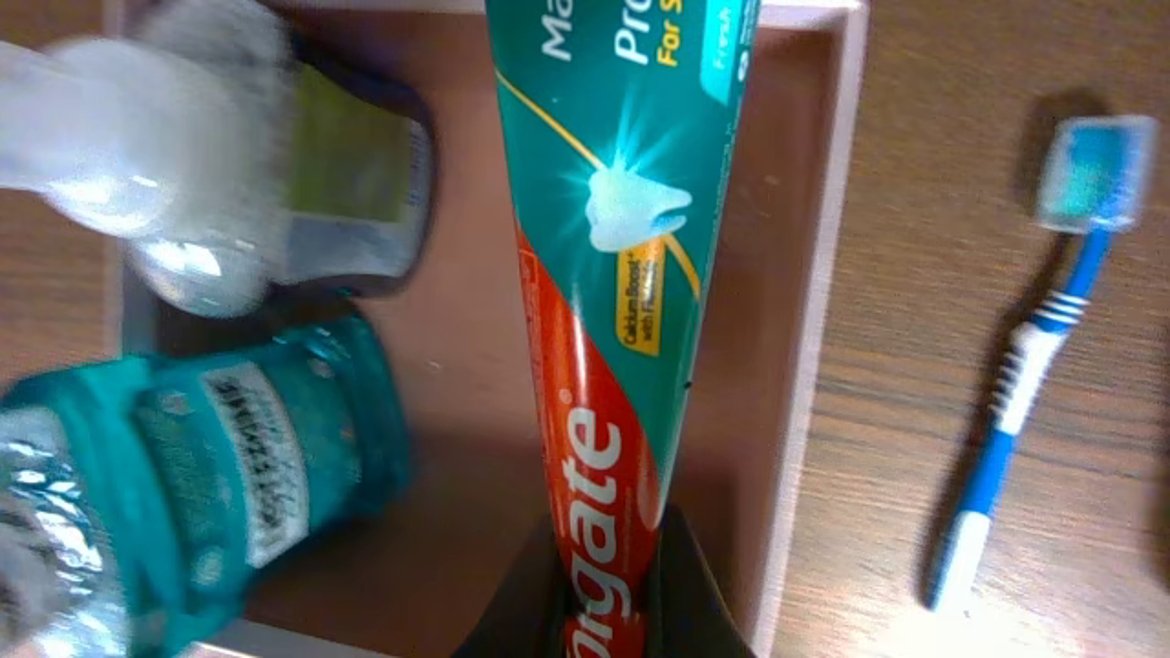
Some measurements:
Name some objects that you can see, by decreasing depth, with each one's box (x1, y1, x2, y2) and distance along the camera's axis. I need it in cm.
- white storage box: [112, 0, 867, 658], 22.3 cm
- blue and white toothbrush: [931, 117, 1157, 612], 19.1 cm
- teal plastic bottle: [0, 316, 410, 656], 13.5 cm

